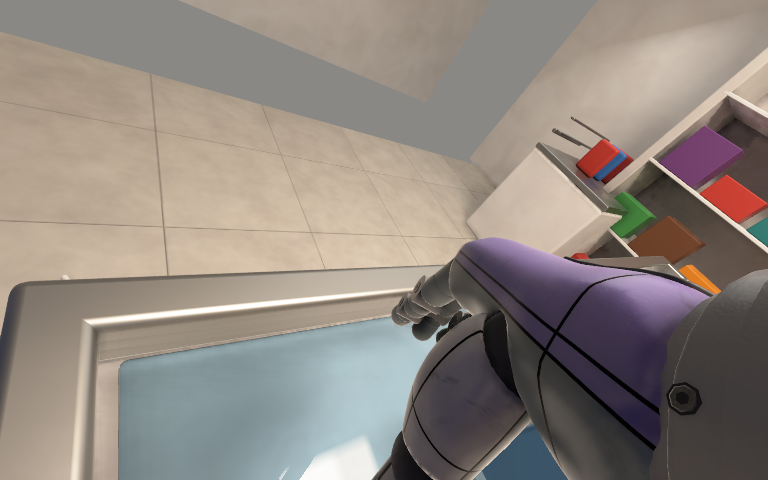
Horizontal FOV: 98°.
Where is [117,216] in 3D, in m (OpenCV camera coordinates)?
(-0.933, -0.082, 1.164)

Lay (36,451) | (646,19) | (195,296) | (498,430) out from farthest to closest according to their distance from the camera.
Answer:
(646,19), (195,296), (36,451), (498,430)

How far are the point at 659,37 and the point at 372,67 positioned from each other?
2.544 m

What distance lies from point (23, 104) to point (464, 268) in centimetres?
189.6

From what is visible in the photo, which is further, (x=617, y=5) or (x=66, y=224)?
(x=617, y=5)

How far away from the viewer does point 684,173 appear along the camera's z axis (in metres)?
1.863

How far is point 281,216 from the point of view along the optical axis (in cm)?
158.2

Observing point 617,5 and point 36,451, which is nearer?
point 36,451

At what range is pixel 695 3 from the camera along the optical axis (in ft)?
7.584

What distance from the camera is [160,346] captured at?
0.237 m

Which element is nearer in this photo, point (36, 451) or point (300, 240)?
point (36, 451)

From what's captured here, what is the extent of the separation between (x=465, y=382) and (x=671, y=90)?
3.293 metres

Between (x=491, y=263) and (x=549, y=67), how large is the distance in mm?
3692

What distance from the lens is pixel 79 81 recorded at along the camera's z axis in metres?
1.500

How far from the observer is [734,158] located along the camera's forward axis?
5.736ft

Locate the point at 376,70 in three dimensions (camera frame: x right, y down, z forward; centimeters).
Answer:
(-8.5, -192.1, 376.9)

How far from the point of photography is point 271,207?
62.52 inches

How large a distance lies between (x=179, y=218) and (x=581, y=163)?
7.452 ft

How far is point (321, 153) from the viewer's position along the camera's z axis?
2161 mm

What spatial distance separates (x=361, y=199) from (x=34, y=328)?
1.881 metres

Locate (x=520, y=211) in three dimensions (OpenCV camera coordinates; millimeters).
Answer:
(908, -190, 2212)

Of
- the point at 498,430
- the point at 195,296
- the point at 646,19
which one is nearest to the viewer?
the point at 498,430

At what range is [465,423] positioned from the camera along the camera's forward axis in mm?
82
